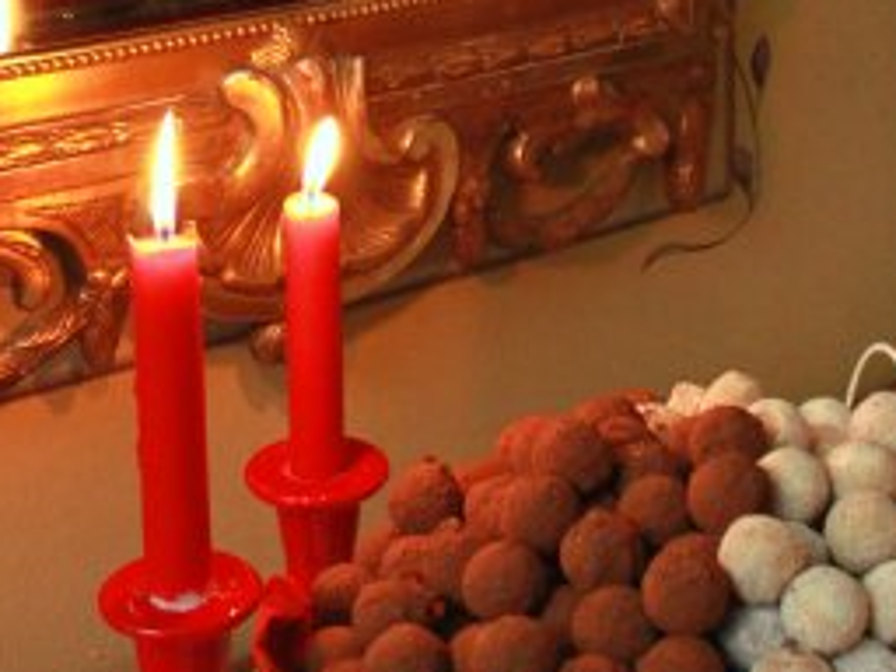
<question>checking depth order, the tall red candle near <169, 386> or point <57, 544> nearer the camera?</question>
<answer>the tall red candle near <169, 386></answer>
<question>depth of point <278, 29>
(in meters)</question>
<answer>1.756 meters</answer>
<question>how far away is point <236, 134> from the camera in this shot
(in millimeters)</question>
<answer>1720 millimeters</answer>
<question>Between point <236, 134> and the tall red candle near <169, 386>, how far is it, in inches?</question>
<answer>14.6 inches</answer>
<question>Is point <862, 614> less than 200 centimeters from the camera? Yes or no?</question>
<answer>yes</answer>
